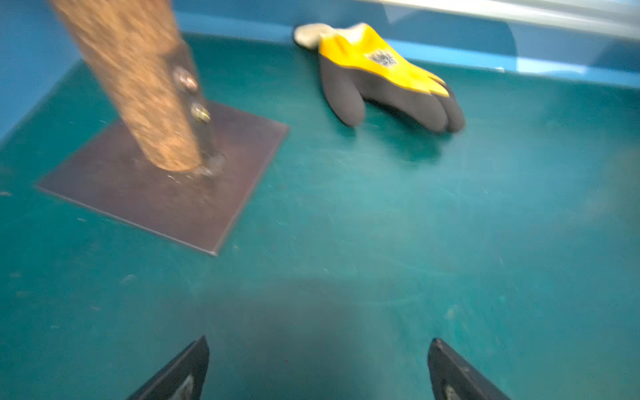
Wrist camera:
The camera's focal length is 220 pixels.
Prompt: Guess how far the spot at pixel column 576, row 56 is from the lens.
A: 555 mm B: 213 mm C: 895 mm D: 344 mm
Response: D

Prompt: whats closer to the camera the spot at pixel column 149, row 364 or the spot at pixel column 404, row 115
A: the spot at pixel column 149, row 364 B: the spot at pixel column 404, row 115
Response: A

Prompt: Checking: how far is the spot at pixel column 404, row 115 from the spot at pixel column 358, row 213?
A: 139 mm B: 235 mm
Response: A

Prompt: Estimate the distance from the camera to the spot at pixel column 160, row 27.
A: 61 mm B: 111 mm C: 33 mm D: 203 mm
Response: B

